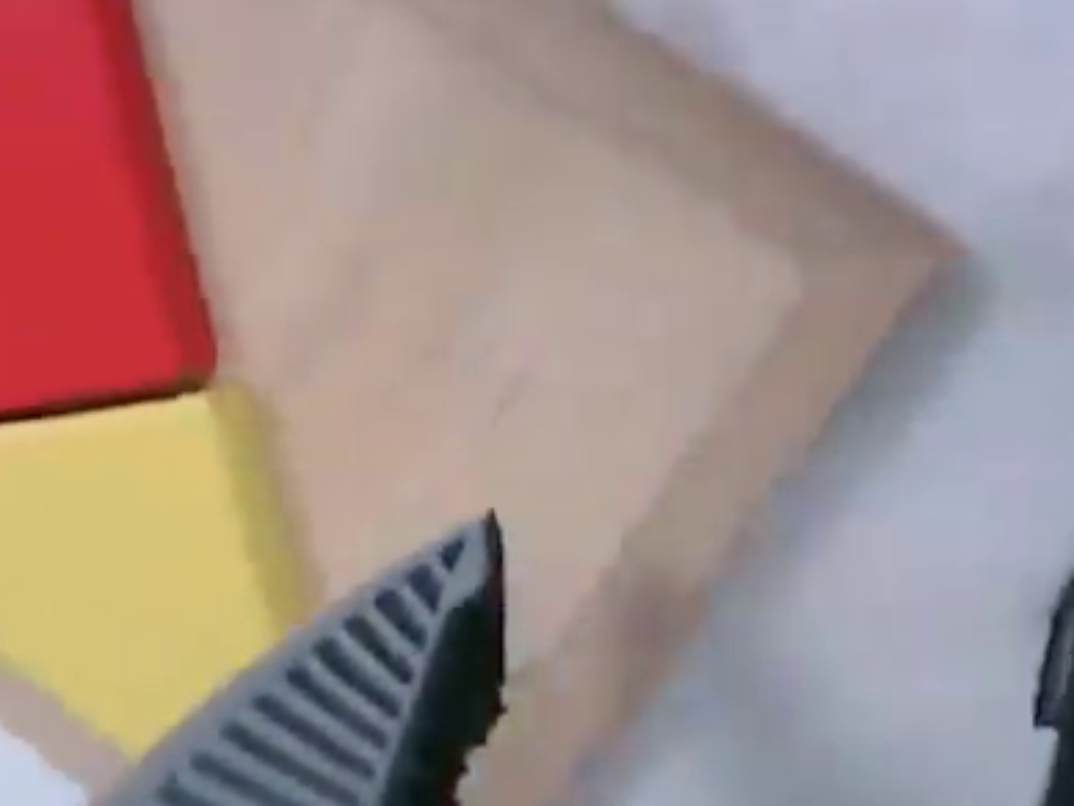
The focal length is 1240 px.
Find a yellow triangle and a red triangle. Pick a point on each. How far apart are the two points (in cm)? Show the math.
Yellow triangle: at (111, 542), depth ≈ 16.0 cm
Red triangle: at (12, 266), depth ≈ 15.3 cm
Gap across the image ≈ 3.6 cm
Depth gap = 16.0 - 15.3 = 0.7 cm
Total distance = sqrt(gap across the image^2 + depth gap^2) = sqrt(3.6^2 + 0.7^2) = 3.7 cm
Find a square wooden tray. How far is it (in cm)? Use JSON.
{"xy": [528, 274], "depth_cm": 13.7}
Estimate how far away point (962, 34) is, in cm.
11.8
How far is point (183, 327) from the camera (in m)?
0.149
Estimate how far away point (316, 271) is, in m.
0.146
